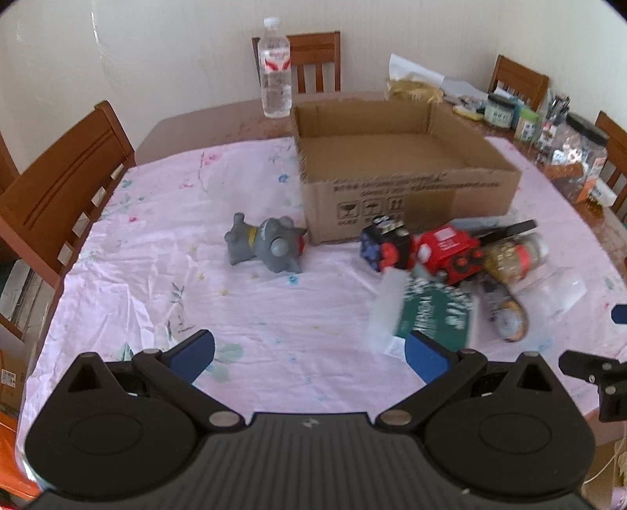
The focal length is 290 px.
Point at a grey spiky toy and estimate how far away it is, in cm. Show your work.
Position in the image: (277, 243)
Opposite edges: (224, 237), (302, 247)
Apparent size = sqrt((302 - 224)^2 + (247 - 237)^2) = 79 px
Real size ≈ 7.3 cm
Distance from the camera = focal length * real size / apparent size = 290 * 7.3 / 79 = 26.8 cm
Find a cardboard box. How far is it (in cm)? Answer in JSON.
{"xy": [410, 162], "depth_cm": 38.4}
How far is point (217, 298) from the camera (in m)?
0.258
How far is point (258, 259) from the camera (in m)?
0.289
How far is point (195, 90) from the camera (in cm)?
110.2
